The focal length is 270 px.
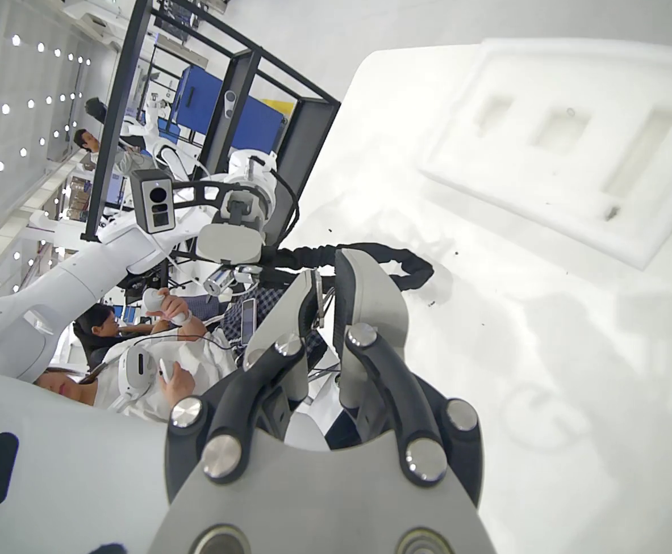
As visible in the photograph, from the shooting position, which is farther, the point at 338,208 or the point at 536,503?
the point at 338,208

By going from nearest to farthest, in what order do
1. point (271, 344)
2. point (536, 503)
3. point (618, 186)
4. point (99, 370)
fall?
point (271, 344), point (618, 186), point (536, 503), point (99, 370)

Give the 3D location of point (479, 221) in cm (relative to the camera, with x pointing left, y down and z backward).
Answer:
(-20.5, -8.0, -38.4)

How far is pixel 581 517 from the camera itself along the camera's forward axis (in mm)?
253

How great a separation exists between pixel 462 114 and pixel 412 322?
0.326m

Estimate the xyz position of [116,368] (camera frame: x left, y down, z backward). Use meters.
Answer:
(0.676, 0.281, -0.806)

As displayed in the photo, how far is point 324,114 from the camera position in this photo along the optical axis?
1.100 meters

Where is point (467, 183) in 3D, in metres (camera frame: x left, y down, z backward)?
(-0.181, -0.129, -0.366)

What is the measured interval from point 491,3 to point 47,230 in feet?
21.922

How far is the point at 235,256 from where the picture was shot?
250 millimetres

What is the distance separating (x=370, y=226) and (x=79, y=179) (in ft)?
20.755

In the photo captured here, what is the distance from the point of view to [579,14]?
757 mm

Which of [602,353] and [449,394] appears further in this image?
[449,394]

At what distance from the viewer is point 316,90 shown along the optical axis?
98.8 centimetres

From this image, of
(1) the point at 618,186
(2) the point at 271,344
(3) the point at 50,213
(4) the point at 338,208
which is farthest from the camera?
(3) the point at 50,213

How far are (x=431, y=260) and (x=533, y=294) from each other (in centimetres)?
14.9

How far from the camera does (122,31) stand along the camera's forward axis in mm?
4238

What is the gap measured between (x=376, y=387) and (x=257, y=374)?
0.034 meters

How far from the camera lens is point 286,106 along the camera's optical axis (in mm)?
2190

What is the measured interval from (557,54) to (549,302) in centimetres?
30.2

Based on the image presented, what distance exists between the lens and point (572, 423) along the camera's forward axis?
27.6cm

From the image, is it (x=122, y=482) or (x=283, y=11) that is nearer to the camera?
(x=122, y=482)

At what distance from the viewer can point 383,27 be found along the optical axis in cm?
144.3
